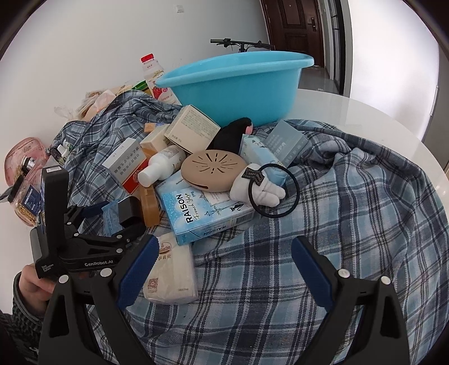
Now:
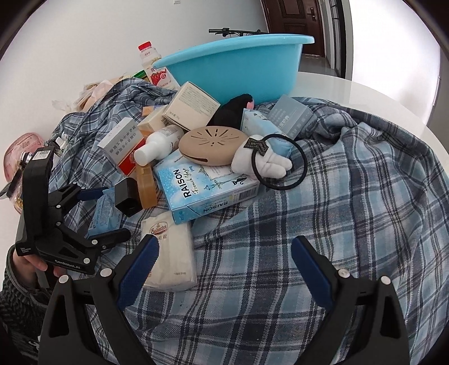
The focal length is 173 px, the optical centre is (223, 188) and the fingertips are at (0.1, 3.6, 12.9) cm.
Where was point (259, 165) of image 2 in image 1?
[255, 194]
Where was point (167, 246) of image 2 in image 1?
[171, 265]
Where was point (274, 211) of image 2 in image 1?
[268, 236]
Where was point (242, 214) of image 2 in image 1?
[238, 238]
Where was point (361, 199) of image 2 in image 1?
[349, 224]
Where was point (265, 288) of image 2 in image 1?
[258, 303]
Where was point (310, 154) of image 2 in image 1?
[304, 181]
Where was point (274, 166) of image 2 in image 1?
[269, 195]
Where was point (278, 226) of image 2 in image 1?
[271, 249]
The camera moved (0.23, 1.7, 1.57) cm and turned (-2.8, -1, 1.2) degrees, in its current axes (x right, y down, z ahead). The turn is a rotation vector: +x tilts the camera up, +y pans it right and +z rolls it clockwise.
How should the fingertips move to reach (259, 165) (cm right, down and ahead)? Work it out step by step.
Same point in image 1: (255, 194)
Lens distortion: small
Corrected for the turn = (255, 194) rotated by (2.8, 1, -1.2) degrees = (258, 185)
Parallax in y = 185 - 165 = 20 px
Pixels from centre = 185 - 188 = -3 px
Depth = (focal length · move down - pixels from centre · move ahead) / parallax = (173 · 1.7 - (-3) · 1.57) / 20 = (294.1 - (-4.71)) / 20 = 298.81 / 20 = 14.9 cm
Right of the camera = (x - centre x) · depth / focal length = (259 - 223) · 14.9 / 173 = 3.1 cm
Down from the camera = (y - centre y) · depth / focal length = (165 - 188) · 14.9 / 173 = -2.0 cm
From the fingertips = (right, down, depth) - fingertips = (3.1, -2.0, 14.9) - (0.1, 3.6, 12.9) = (3.0, -5.6, 2.0) cm
Would closing now pinch that exact spot? no
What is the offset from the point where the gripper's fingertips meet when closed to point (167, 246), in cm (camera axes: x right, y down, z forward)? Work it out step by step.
Same point in image 1: (171, 265)
Lens distortion: too large to triangulate
Depth by eye ≈ 13.7 cm
Right of the camera ≈ -4.8 cm
Down from the camera ≈ 5.0 cm
From the fingertips = (right, down, depth) - fingertips = (-4.8, 5.0, 13.7) - (0.1, 3.6, 12.9) = (-4.9, 1.4, 0.8) cm
Would closing now pinch that exact spot? maybe
